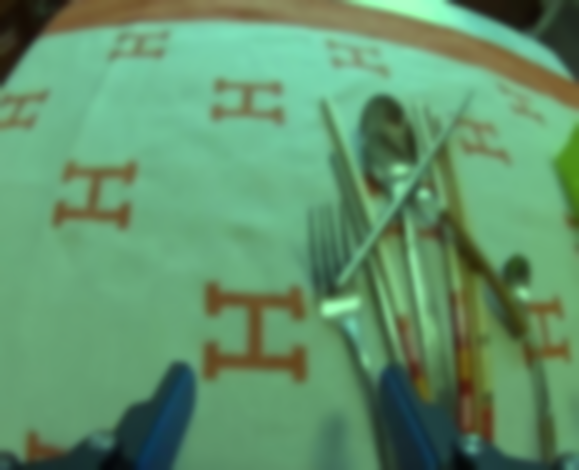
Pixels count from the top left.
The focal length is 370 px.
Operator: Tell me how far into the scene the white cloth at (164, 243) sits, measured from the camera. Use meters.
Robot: In camera coordinates, the white cloth at (164, 243) has a depth of 0.174 m.
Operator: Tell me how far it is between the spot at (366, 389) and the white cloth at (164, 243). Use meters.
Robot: Between the spot at (366, 389) and the white cloth at (164, 243), the distance is 0.119 m.
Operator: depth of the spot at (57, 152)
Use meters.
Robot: The range from the camera to the spot at (57, 152) is 0.193 m.
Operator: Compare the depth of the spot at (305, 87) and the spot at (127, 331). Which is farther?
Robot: Looking at the spot at (305, 87) and the spot at (127, 331), the one further back is the spot at (305, 87).
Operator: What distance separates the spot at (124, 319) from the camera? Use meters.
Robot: The camera sees the spot at (124, 319) at a depth of 0.153 m.
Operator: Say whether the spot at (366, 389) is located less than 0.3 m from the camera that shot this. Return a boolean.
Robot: true
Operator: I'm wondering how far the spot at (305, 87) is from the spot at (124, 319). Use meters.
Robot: Going straight from the spot at (124, 319) to the spot at (305, 87) covers 0.189 m.
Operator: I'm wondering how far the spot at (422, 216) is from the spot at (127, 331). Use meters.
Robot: The actual distance between the spot at (127, 331) and the spot at (422, 216) is close to 0.169 m.
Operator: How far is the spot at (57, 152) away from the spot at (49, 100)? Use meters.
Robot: The real-world distance between the spot at (57, 152) and the spot at (49, 100) is approximately 0.061 m.
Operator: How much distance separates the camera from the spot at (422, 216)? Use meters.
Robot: From where the picture was taken, the spot at (422, 216) is about 0.205 m away.
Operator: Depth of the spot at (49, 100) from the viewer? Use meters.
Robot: The camera is separated from the spot at (49, 100) by 0.215 m.
